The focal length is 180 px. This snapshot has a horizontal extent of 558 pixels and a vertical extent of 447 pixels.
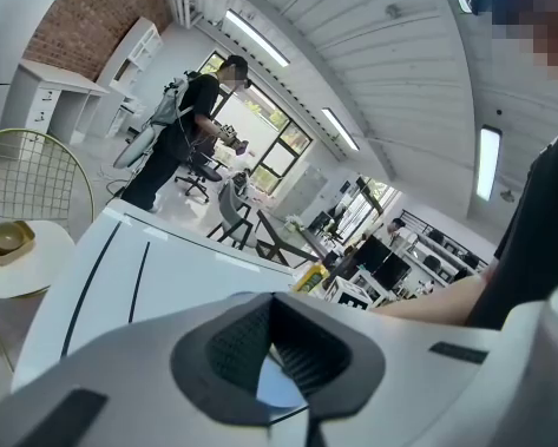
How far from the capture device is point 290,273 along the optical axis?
2.397 ft

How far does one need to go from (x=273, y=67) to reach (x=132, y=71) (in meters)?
2.72

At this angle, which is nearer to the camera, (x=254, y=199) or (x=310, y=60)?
(x=310, y=60)

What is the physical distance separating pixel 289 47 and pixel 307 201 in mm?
3333

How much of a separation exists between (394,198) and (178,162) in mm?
5027

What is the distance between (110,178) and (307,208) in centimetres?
405.5

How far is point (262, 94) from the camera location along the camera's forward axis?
3.58m

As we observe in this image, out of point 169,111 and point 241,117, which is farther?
point 241,117

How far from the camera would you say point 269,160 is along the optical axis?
4.19m

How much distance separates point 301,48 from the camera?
1.76 m

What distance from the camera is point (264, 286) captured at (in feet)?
1.75

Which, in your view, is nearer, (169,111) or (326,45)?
(169,111)

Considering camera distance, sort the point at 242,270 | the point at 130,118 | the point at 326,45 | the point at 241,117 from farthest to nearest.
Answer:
the point at 241,117 > the point at 130,118 > the point at 326,45 > the point at 242,270

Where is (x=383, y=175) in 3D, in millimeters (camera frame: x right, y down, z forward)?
(2570, -1141, 3924)

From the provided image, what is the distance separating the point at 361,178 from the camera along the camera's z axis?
426.6 centimetres

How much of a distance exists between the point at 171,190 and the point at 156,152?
136.3 cm

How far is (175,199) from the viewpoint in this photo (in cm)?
213.8

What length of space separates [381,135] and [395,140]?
0.29 m

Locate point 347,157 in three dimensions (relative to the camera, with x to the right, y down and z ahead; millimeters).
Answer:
(1877, -1774, 4504)

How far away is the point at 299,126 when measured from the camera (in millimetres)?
4035

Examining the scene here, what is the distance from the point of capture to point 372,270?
97.55 inches

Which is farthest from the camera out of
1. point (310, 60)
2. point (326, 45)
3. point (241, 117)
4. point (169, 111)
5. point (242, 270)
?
point (241, 117)

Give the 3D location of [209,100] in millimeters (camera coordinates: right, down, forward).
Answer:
(-457, -805, 969)
